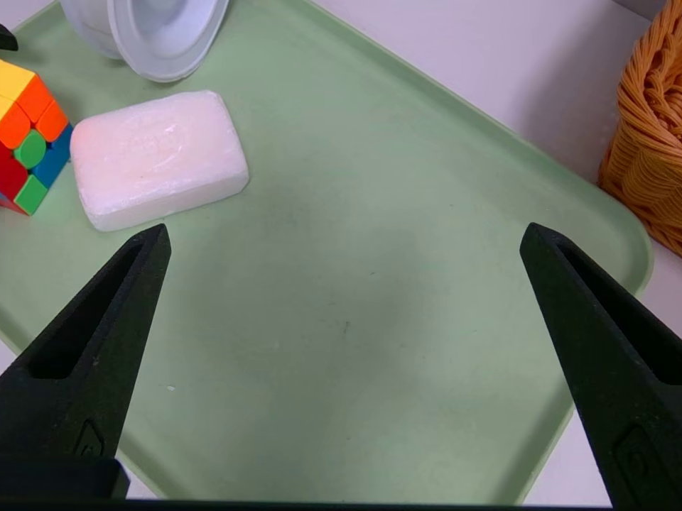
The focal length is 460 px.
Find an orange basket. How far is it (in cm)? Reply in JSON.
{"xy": [678, 172], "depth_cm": 19.1}
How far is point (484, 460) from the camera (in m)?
0.219
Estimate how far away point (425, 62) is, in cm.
30.6
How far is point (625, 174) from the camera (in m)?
0.246
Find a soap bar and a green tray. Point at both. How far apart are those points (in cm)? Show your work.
Soap bar: pixel (156, 153), depth ≈ 23.8 cm
Green tray: pixel (352, 377), depth ≈ 23.0 cm
Offset across the image ≈ 15.2 cm
Depth offset = 23.8 − 23.0 = 0.8 cm
Distance = √(offset across the image² + depth offset²) = √(15.2² + 0.8²) = 15.2 cm
